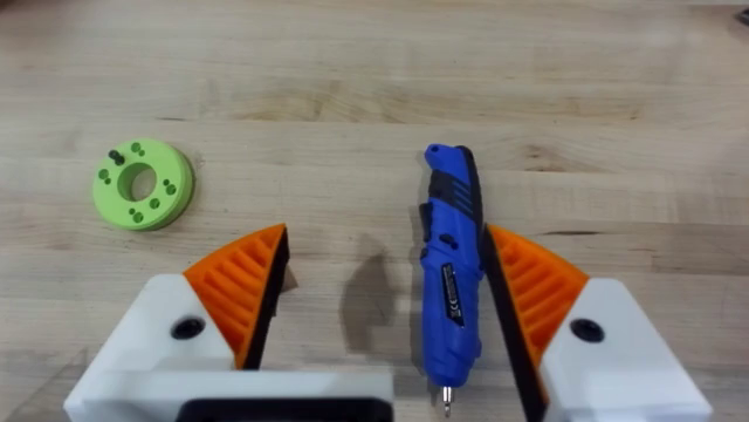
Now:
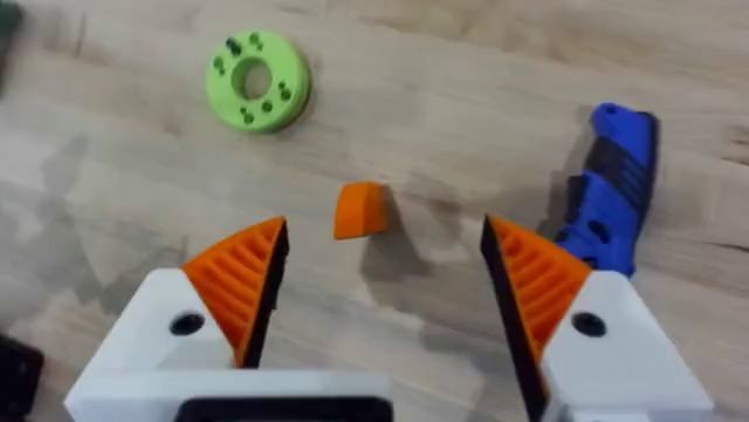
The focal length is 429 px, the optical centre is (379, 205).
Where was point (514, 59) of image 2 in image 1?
[359, 127]
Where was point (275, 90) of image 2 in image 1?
[161, 188]
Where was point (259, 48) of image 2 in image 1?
[141, 154]
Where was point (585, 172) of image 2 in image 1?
[429, 199]
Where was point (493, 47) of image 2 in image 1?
[341, 121]
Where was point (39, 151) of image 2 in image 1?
out of view
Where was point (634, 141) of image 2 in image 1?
[457, 168]
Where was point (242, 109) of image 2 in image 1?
[131, 210]
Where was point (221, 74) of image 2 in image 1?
[107, 183]
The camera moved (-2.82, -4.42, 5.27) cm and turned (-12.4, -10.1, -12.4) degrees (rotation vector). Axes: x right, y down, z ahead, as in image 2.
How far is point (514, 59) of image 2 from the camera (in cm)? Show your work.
In image 1: (359, 127)
Lens distortion: small
With the camera's turn undone = (359, 127) rotated by (12.4, 10.1, 12.4) degrees = (465, 30)
Shift in x = 465 - 514 = -49 px
Pixels from centre = 465 - 379 = 86 px
Depth = (focal length * move right - pixels from centre * move ahead) / shift = (429 * (-2.82) - 86 * 5.27) / (-49) = (-1209.78 - 453.22) / (-49) = -1663 / (-49) = 33.9 cm
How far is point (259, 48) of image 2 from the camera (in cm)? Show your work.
In image 1: (141, 154)
Lens distortion: small
With the camera's turn undone = (141, 154) rotated by (12.4, 10.1, 12.4) degrees = (246, 22)
Shift in y = 22 - 48 = -26 px
Pixels from centre = 22 - 205 = -183 px
Depth = (focal length * move down - pixels from centre * move ahead) / shift = (429 * (-4.42) - (-183) * 5.27) / (-26) = (-1896.18 - (-964.41)) / (-26) = -931.77 / (-26) = 35.8 cm
